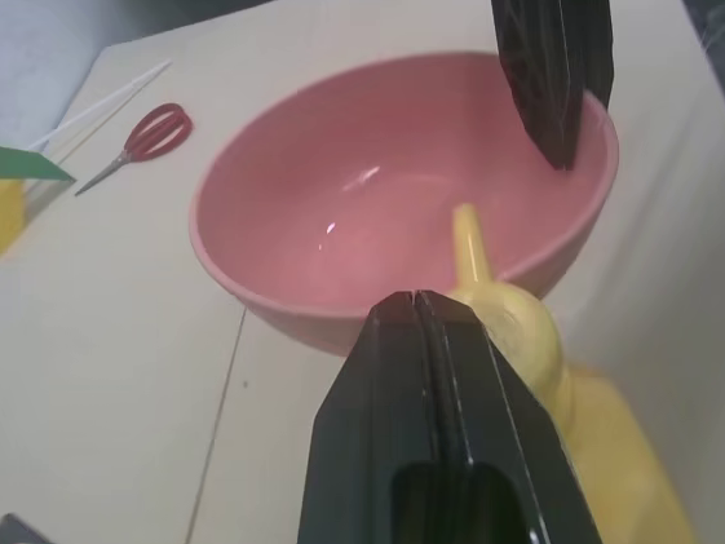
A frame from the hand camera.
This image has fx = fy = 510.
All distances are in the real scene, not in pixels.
Pixel 74,204 lies at a distance from pixel 566,48 of about 610 mm.
Ranking pixel 359,222 and pixel 566,48 by depth, the farther comes out as pixel 359,222.
The picture puts pixel 525,142 at a depth of 188 mm.
Looking through the camera, pixel 374,326 is about 78 mm away.
From the look of it, pixel 76,193 is 618 mm from the camera.
Of pixel 540,66 and pixel 74,204, nearest the camera position is pixel 540,66.
